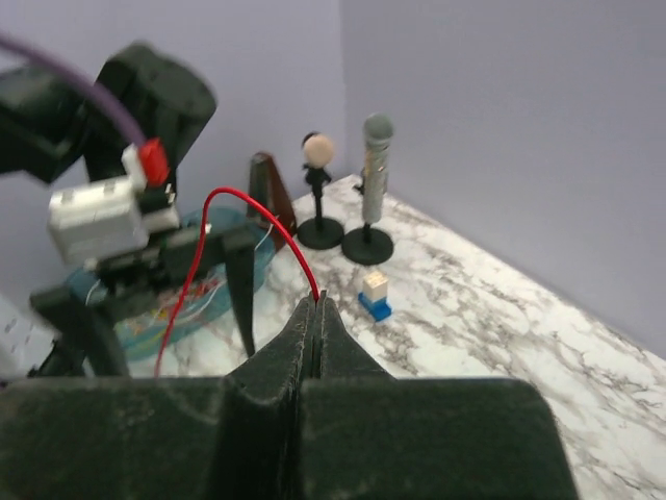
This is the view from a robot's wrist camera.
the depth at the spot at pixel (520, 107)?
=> 67.2 cm
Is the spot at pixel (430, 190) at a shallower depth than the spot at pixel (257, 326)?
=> No
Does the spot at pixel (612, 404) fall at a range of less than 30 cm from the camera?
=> No
